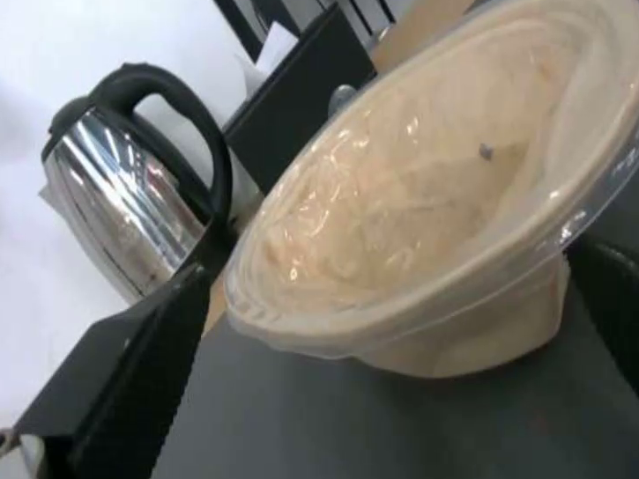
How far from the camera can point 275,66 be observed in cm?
62.2

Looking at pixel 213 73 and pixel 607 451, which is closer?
pixel 607 451

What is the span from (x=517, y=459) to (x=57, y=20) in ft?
2.36

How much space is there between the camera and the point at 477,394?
179mm

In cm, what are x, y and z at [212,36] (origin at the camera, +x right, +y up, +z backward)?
(-16.5, 23.7, -67.2)

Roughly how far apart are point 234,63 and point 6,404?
1.871 ft

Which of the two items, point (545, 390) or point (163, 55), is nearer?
point (545, 390)

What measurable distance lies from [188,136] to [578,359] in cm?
63.2

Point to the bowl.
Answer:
(446, 192)

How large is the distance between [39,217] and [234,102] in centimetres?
32.9

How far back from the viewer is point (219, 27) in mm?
670

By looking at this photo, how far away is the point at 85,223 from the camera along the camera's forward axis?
0.65m

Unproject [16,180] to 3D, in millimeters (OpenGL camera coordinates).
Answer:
(-455, 68, -671)

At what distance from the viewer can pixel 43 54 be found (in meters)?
0.64

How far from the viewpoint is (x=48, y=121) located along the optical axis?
66.0 cm

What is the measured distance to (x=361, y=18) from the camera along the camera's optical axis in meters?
2.71

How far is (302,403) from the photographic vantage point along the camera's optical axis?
25.5 centimetres

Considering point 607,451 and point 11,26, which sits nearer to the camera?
point 607,451
